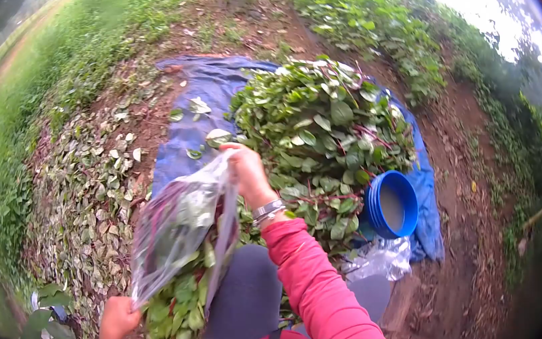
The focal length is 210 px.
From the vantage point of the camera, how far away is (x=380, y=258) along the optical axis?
84.5 centimetres

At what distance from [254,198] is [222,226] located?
0.262 feet

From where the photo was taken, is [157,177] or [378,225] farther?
[157,177]

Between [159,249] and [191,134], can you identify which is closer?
[159,249]

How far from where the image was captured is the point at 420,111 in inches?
68.07

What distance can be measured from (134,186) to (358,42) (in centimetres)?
215.6

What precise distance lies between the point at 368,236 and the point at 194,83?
1.228m

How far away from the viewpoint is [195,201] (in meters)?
0.344

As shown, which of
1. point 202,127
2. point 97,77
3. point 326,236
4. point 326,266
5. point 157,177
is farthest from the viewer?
point 97,77

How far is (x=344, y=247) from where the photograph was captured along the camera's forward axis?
758mm

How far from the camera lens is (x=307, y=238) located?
322mm

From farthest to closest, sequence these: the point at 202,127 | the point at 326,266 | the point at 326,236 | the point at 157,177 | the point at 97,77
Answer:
1. the point at 97,77
2. the point at 202,127
3. the point at 157,177
4. the point at 326,236
5. the point at 326,266

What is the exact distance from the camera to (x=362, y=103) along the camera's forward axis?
2.543 feet

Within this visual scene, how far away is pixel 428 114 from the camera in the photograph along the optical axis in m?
1.815

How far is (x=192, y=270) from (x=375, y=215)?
70.1cm

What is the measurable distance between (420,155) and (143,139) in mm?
2079

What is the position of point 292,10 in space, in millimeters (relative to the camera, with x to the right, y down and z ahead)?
(306, -2056, 2080)

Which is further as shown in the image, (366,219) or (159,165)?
(159,165)

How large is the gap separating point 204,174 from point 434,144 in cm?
217.8

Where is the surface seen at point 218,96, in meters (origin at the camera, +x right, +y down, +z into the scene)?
(-0.289, -0.413, 1.081)

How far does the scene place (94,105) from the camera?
1.099 m

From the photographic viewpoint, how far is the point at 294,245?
1.038ft

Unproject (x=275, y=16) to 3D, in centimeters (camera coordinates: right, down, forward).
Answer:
(6.7, -168.2, 181.7)
